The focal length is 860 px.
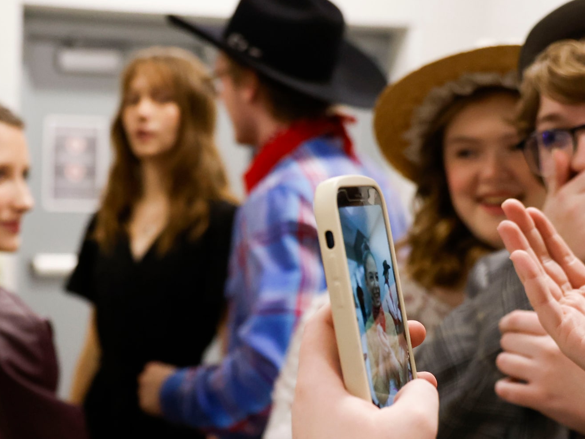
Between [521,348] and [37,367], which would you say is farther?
[37,367]

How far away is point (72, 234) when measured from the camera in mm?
3728

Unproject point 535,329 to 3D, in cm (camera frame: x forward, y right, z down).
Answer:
(114, 31, 14)

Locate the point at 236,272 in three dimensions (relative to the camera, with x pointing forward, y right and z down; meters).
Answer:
(2.18, -0.14, 0.13)

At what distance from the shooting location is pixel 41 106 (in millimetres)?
3715

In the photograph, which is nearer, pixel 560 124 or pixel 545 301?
pixel 545 301

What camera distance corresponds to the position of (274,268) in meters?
2.02

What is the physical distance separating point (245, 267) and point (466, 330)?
36.0 inches

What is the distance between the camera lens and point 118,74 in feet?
12.6

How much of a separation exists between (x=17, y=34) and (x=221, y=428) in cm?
210

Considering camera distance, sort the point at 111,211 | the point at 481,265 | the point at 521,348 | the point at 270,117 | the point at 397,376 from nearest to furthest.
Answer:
the point at 397,376 < the point at 521,348 < the point at 481,265 < the point at 270,117 < the point at 111,211

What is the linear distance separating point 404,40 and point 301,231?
226 centimetres

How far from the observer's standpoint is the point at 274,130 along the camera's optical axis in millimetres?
2259

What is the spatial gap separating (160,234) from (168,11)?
151 cm

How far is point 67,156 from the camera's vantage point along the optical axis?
3.76 m

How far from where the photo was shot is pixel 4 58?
136 inches

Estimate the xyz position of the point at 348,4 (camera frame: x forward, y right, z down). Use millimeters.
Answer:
(3942, 235, -942)

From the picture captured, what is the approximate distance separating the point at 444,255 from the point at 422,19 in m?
2.64

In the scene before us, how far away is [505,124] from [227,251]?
1108 millimetres

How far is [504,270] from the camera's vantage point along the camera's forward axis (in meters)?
1.32

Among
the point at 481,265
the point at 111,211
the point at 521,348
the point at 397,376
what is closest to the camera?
the point at 397,376

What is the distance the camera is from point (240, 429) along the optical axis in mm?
2072
